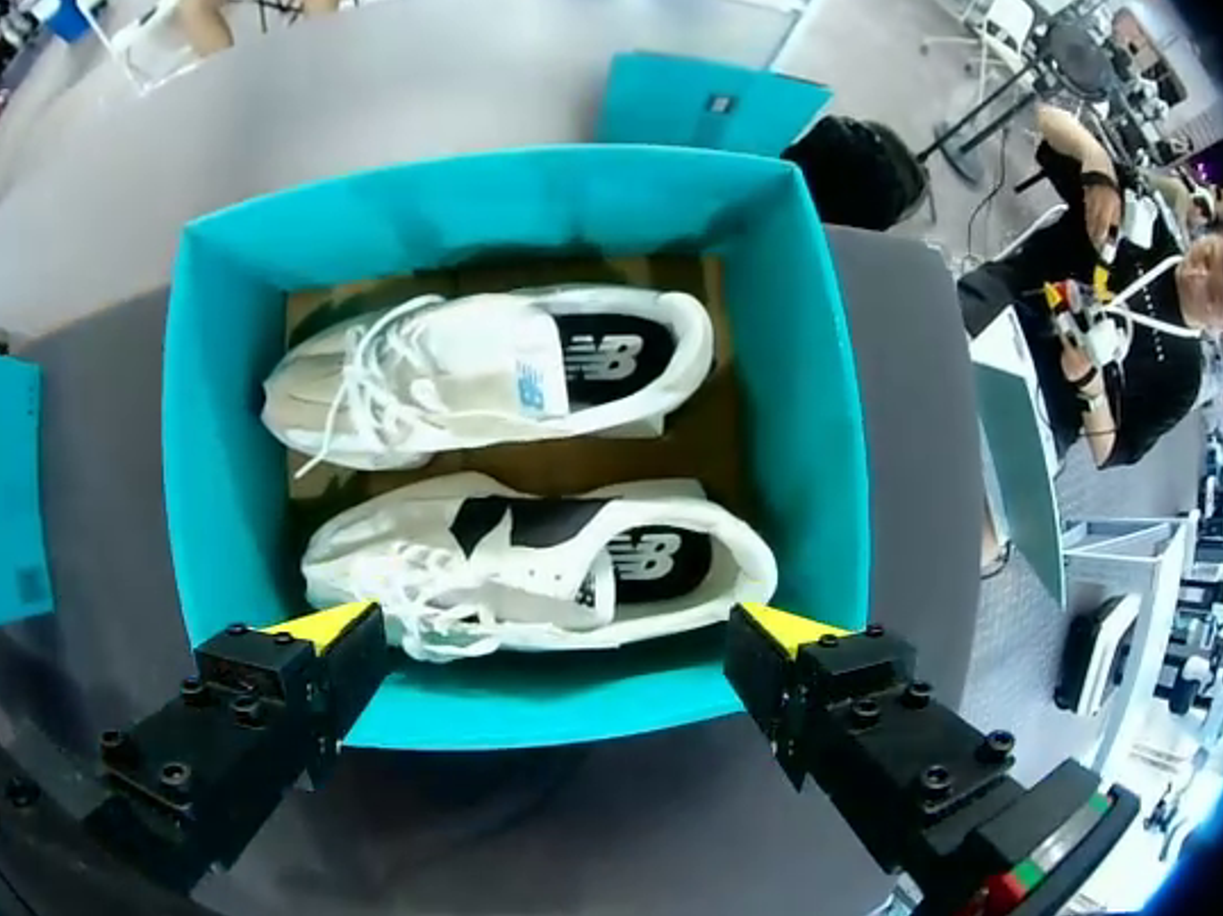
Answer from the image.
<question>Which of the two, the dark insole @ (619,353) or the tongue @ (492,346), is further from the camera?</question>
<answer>The dark insole.</answer>
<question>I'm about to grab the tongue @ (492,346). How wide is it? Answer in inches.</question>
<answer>Approx. 2.7 inches.</answer>
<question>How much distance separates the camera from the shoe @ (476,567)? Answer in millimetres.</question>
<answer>Approx. 239 millimetres.</answer>
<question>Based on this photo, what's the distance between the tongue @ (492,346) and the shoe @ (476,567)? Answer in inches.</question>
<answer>Approx. 4.5 inches.</answer>
